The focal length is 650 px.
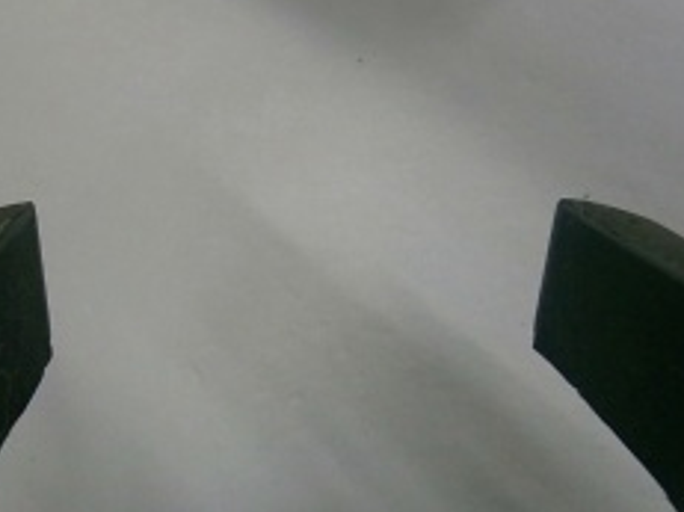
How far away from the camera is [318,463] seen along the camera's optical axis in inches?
4.88

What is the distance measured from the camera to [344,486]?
12.2 centimetres

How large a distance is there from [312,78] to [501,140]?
0.158ft

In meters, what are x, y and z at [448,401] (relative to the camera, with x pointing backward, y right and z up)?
(-0.128, 0.020, -0.028)

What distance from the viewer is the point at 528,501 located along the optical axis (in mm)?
120

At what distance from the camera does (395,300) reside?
0.14m

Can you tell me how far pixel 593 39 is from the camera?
162 mm

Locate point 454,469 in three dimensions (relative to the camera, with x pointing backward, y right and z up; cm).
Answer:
(-12.2, 2.0, -3.9)

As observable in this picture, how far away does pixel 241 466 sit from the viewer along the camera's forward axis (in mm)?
124

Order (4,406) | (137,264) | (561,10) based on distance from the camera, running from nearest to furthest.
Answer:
1. (4,406)
2. (137,264)
3. (561,10)

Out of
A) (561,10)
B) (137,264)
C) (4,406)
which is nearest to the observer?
(4,406)

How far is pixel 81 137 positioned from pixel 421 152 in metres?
0.09

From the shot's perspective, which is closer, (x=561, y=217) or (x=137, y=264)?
(x=561, y=217)

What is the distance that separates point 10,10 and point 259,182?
103 mm

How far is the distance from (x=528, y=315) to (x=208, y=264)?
0.222 feet

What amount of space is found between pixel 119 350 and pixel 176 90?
0.07 m

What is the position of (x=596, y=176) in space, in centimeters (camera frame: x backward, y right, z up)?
(-14.6, 5.3, 1.7)

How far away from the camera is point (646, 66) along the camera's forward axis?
157 mm

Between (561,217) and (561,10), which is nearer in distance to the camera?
(561,217)

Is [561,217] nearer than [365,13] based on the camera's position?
Yes

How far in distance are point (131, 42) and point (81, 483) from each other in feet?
0.38

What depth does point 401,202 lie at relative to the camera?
14.6 centimetres

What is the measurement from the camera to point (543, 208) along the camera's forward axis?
0.14 metres
